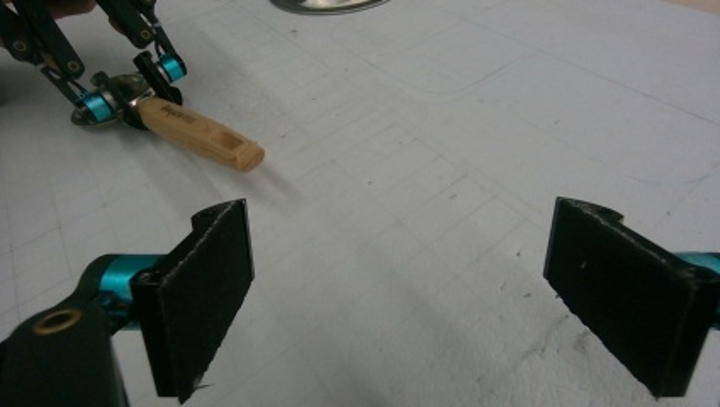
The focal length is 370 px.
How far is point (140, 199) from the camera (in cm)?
21.0
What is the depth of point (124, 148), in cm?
24.1
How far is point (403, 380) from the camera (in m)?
0.14
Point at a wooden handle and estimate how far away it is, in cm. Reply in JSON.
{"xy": [184, 126], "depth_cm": 20.6}
